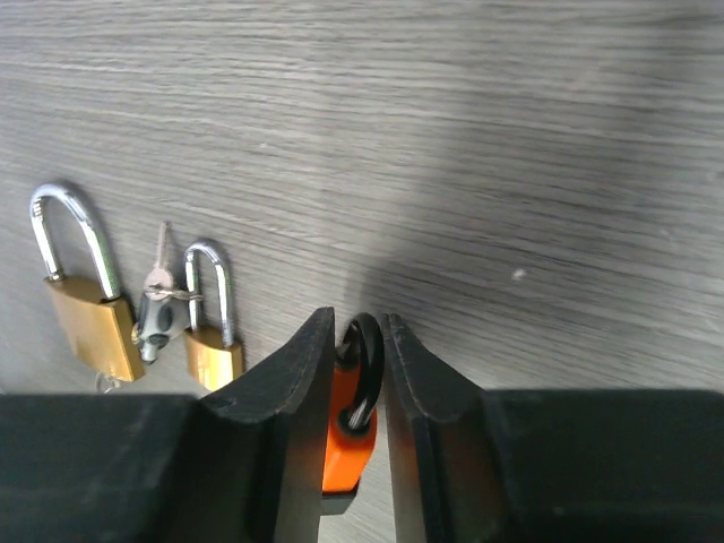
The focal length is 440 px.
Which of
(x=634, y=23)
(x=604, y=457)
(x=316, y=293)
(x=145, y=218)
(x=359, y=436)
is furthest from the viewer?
(x=145, y=218)

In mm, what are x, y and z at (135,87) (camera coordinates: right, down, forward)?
(-89, -71, 170)

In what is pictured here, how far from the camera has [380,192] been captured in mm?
135

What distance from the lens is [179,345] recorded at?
0.769 feet

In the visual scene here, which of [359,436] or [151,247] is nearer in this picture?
[359,436]

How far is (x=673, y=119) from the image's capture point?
92mm

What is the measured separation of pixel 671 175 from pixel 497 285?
0.163 feet

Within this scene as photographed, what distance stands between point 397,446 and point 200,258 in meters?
0.133

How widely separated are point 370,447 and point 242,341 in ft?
0.293

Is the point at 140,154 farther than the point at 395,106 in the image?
Yes

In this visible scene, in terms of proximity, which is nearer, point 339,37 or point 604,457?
point 604,457

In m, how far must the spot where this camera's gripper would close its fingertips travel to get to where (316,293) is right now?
0.025

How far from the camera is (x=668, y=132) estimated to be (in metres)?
0.093

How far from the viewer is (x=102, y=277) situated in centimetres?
23.0

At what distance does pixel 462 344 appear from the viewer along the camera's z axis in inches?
5.58

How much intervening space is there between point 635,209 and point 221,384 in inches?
6.99

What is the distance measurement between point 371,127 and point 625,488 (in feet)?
0.372

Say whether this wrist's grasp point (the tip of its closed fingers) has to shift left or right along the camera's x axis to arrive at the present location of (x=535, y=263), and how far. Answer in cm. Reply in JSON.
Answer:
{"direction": "right", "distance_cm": 4.9}

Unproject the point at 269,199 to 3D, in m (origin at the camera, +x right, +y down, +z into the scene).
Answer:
(-0.034, -0.026, 0.159)

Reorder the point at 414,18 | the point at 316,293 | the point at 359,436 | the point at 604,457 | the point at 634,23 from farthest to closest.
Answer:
the point at 316,293 > the point at 359,436 > the point at 414,18 > the point at 634,23 > the point at 604,457

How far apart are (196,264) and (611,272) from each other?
160 mm

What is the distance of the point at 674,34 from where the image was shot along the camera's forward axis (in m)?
0.086

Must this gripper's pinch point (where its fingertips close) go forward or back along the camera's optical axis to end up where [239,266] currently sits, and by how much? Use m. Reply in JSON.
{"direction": "forward", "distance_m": 0.033}

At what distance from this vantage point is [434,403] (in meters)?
0.074

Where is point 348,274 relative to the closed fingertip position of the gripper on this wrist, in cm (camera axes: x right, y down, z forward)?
(-0.2, -1.7, 0.5)

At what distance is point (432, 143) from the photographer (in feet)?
0.394

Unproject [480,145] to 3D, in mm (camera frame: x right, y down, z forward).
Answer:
(30, -32, 114)
